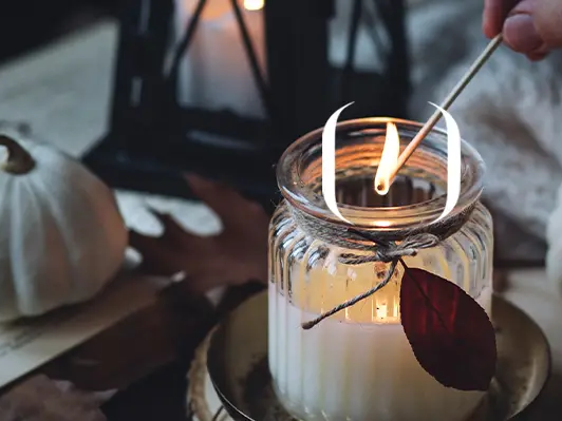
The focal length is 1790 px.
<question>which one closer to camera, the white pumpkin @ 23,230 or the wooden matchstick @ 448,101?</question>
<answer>the wooden matchstick</answer>
